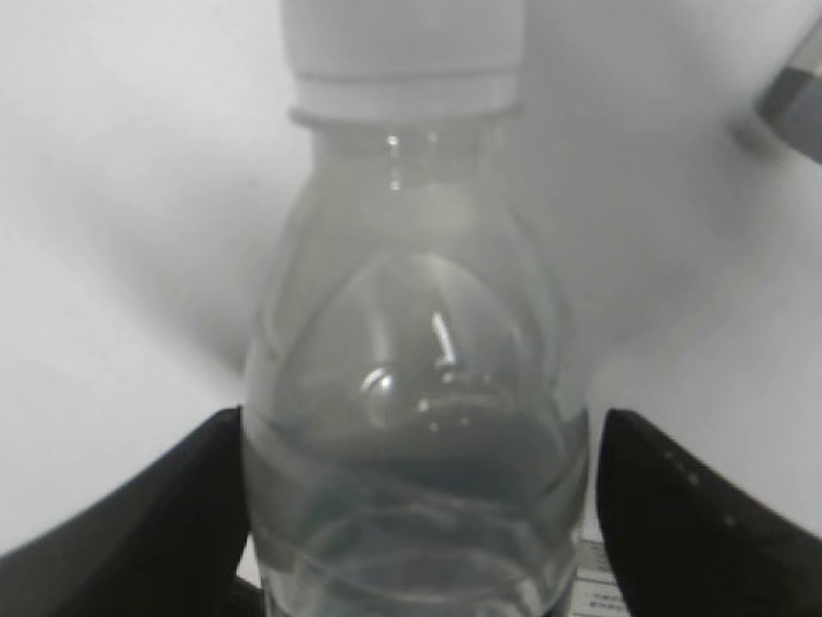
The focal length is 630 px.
How far do I need to slide sideways to line up with the bottle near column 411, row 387, in mm? No need to be exact. Answer: Left 2 millimetres.
How far must you still advance to be level with the bottle, in mm? No need to be exact. Answer: 14 millimetres.
